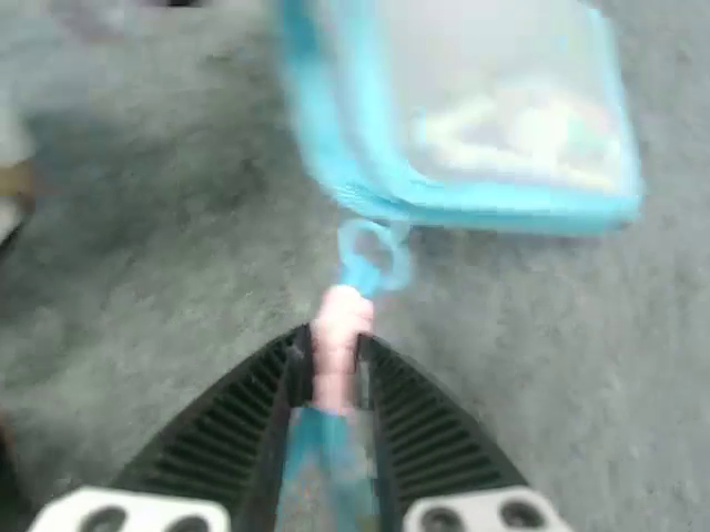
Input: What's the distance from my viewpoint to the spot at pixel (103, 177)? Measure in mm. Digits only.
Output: 240
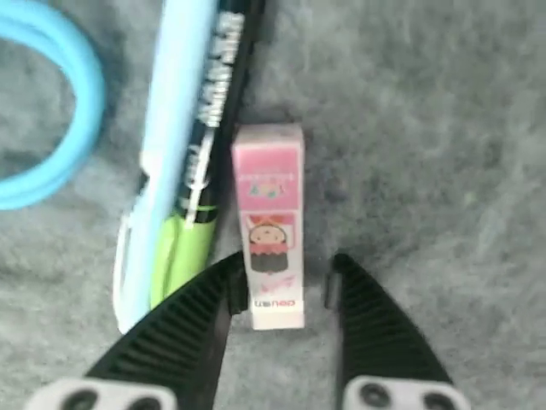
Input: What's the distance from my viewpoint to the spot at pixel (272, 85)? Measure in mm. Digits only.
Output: 96
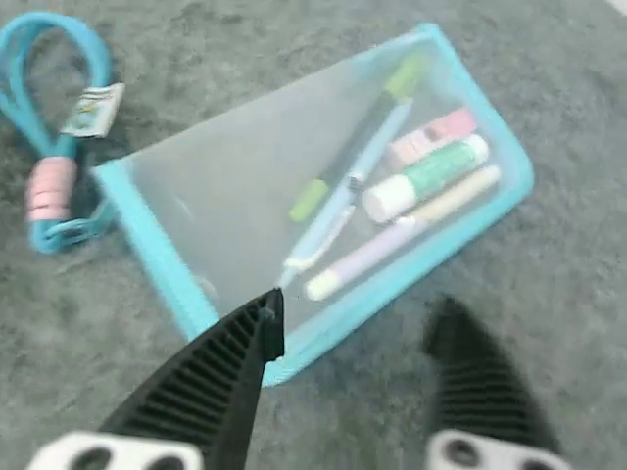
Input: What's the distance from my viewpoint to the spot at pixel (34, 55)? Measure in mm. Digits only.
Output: 231
